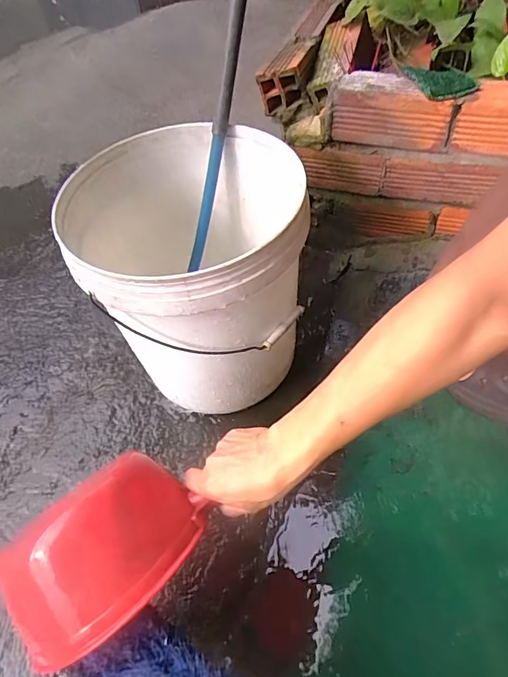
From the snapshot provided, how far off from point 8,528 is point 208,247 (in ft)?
1.73

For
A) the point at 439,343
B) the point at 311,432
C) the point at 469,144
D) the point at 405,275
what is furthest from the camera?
the point at 405,275

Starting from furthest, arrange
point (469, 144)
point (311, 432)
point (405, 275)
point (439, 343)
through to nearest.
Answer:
point (405, 275) > point (469, 144) > point (311, 432) > point (439, 343)

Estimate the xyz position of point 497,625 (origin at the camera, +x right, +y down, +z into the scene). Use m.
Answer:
(0.259, 0.306, 0.456)

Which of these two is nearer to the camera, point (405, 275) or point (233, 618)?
point (233, 618)

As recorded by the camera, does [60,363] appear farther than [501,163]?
Yes

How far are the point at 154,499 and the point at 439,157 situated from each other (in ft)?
2.13

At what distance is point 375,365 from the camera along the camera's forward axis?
326 mm

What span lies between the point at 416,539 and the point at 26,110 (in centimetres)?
146.0

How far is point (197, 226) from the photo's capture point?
2.297 feet

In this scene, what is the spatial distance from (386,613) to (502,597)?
12.6 cm

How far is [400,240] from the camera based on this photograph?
0.82m

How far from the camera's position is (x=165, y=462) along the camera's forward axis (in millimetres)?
672

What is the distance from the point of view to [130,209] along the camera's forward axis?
61.9cm

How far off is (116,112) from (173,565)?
4.079ft

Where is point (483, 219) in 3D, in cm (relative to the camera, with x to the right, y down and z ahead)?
(20.3, -10.5, 37.9)

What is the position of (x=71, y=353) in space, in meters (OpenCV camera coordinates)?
(-0.341, 0.028, 0.802)

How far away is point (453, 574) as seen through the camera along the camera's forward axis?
1.611ft

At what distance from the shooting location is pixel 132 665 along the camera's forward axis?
1.234 feet

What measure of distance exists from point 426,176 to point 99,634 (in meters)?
0.75

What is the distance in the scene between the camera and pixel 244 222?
2.303 feet

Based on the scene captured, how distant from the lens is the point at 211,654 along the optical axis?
0.51m

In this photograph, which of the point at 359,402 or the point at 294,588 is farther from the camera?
the point at 294,588
